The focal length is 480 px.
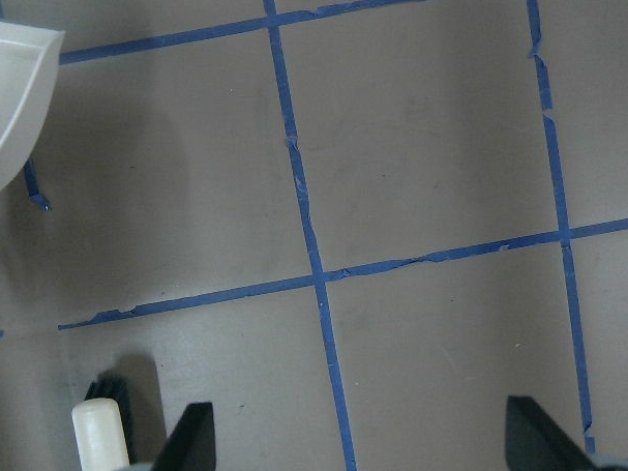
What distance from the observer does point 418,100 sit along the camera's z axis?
0.443 metres

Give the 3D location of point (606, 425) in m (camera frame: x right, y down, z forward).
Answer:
(0.290, 0.189, 0.469)

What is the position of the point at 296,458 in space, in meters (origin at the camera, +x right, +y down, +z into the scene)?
(-0.017, 0.218, 0.470)

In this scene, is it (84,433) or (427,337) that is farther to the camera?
(427,337)

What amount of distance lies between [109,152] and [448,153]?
31.3cm

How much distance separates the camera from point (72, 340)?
459 millimetres

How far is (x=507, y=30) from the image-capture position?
0.438 metres

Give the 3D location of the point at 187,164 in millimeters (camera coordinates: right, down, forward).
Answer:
(-116, -66, 446)

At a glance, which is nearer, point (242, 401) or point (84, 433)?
point (84, 433)

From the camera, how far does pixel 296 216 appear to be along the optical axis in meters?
0.451

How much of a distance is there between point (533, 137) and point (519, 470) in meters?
0.380

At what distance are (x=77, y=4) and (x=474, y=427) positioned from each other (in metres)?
0.542

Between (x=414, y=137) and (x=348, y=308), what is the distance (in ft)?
0.567

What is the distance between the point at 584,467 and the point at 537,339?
38.9cm

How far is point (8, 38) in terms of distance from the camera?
1.177 feet

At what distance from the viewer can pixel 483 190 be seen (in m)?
0.450

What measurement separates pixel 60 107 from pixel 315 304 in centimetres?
29.5

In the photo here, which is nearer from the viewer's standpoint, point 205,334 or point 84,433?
point 84,433

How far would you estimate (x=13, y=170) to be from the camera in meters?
0.342

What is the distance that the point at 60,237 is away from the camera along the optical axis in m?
0.451

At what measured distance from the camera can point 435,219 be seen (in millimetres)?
452
